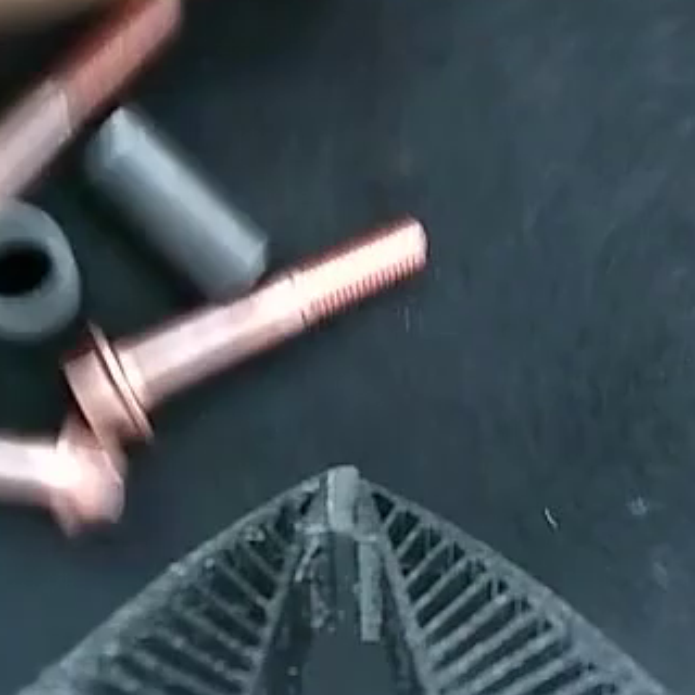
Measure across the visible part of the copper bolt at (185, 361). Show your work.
Physical size ~ 6.7 cm
Endpoints: (77, 401), (385, 288)
Size in pixels = sqrt((385 - 77)**2 + (401 - 288)**2) = 328 px
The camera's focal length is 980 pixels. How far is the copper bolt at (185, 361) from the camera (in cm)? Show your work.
Depth = focal length * physical size / size in pixels = 980 * 6.7 / 328 = 20.0 cm
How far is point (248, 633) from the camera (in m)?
0.102
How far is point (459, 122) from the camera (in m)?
0.221
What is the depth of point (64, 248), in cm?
18.9
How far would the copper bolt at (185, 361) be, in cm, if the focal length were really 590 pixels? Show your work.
Depth = focal length * physical size / size in pixels = 590 * 6.7 / 328 = 12.1 cm
